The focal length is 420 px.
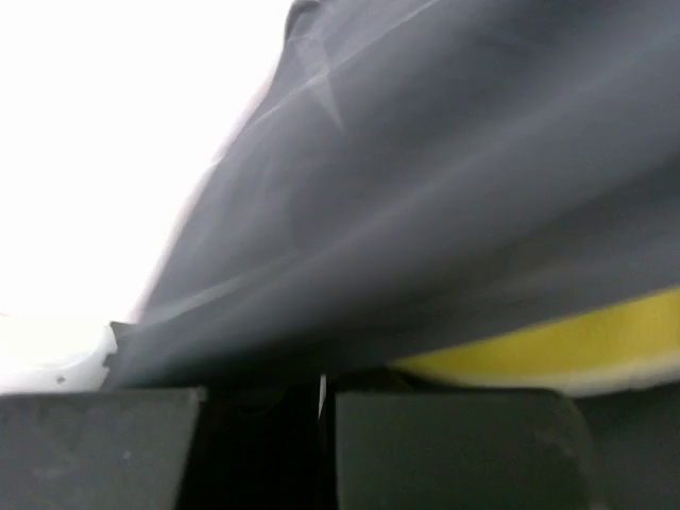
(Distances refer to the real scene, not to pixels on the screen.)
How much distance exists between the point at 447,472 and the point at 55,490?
0.091ft

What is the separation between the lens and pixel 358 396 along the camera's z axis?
1.34 inches

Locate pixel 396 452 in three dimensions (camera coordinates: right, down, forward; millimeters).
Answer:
(4, 14, 31)

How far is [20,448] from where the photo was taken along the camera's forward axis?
0.03 m

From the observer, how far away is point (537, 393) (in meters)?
0.03

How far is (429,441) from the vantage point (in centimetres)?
3.1

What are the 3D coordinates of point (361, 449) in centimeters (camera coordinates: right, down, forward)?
(0.1, 1.4, 3.1)

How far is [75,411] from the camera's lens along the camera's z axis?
0.03 m

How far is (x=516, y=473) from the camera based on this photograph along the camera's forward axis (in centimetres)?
2.9

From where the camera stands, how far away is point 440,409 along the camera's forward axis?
0.03m

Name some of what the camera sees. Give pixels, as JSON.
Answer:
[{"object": "pillow", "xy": [574, 340]}]

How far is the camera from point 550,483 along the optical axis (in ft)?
0.10
